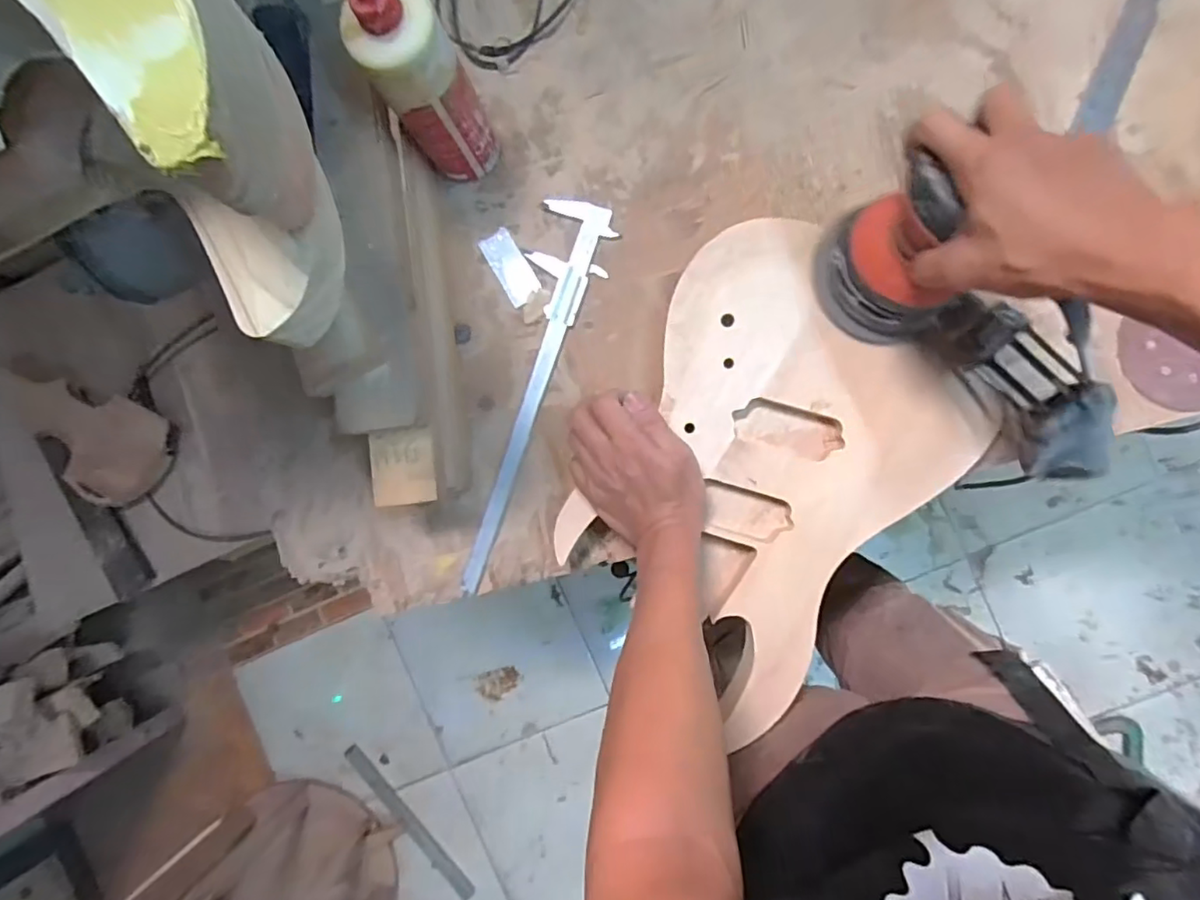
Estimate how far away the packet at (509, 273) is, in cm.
57.7
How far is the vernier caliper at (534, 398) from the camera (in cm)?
57.9
